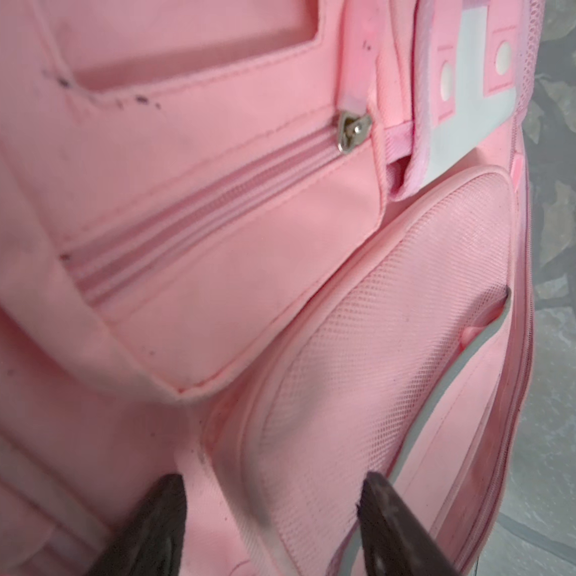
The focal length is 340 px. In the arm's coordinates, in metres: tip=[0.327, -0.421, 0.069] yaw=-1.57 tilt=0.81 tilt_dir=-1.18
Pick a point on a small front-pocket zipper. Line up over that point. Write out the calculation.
Small front-pocket zipper: at (353, 129)
Spot straight below the gripper: (265, 485)
Error right in the picture ≈ 0.033 m
Error up in the picture ≈ 0.095 m
Picture right, in the arm's axes = (cos(yaw), sin(yaw)) = (cos(-1.57), sin(-1.57)) = (0.001, -1.000)
Picture up, in the arm's axes = (-sin(yaw), cos(yaw)) = (1.000, 0.001)
Move = error right × picture right + error up × picture up = 0.033 × (0.001, -1.000) + 0.095 × (1.000, 0.001) = (0.095, -0.033) m
New position = tip + move = (0.327, -0.421) + (0.095, -0.033) = (0.422, -0.454) m
Distance to move = √(0.095² + (-0.033)²) = 0.101 m
Already lined up (within 0.02 m)? 0.101 ≥ 0.02, so no
